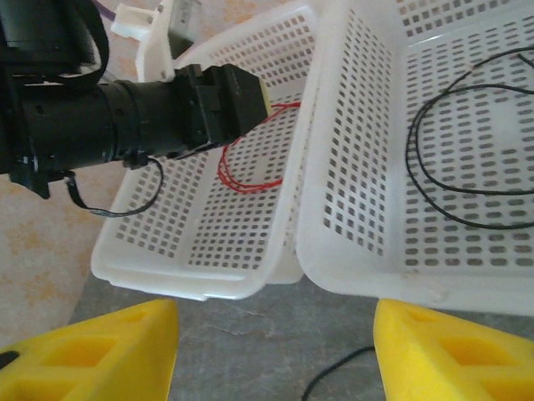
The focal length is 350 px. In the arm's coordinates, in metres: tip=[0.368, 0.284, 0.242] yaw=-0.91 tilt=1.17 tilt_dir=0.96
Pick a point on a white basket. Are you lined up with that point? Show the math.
White basket: at (407, 32)
Going straight down, the gripper lands at: (455, 388)
Error right in the image ≈ 0.054 m (measured parallel to the ground, though from here the point appears left of the landing spot)
Error up in the image ≈ 0.352 m
Image right, in the arm's axes = (cos(yaw), sin(yaw)) = (cos(-0.91), sin(-0.91)) = (0.614, -0.790)
Image up, in the arm's axes = (-sin(yaw), cos(yaw)) = (0.790, 0.614)
Move = error right · image right + error up · image up = 0.054 · (0.614, -0.790) + 0.352 · (0.790, 0.614) = (0.311, 0.173) m
New position = tip + move = (0.368, 0.284) + (0.311, 0.173) = (0.679, 0.457) m
Length of the move = √(0.311² + 0.173²) = 0.356 m
Lined up (within 0.02 m)? 0.356 ≥ 0.02, so no
